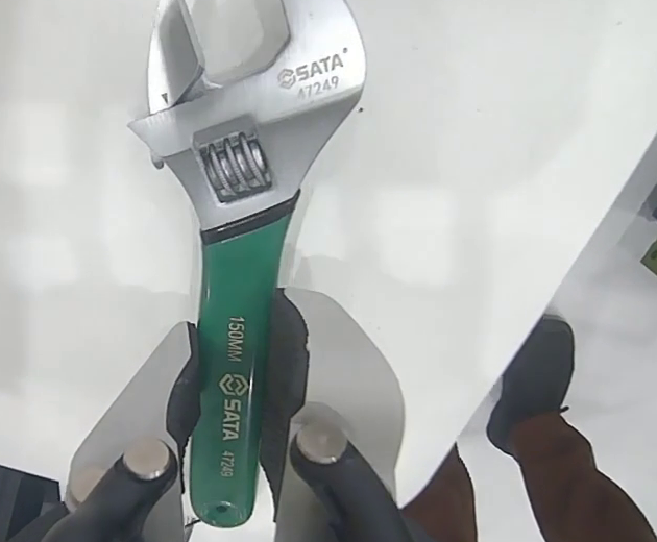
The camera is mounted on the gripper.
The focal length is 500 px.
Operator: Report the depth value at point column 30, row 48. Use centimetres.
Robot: The camera is 10.0 cm from point column 30, row 48.
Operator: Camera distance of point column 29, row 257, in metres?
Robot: Point column 29, row 257 sits about 0.122 m away.
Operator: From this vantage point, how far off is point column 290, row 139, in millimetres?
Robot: Roughly 98 mm from the viewpoint.
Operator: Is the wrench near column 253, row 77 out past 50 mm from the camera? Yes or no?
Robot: Yes
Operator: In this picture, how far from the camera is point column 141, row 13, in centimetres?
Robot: Its depth is about 9.8 cm.
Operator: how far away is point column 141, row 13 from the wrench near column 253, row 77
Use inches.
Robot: Close to 1.1 in.
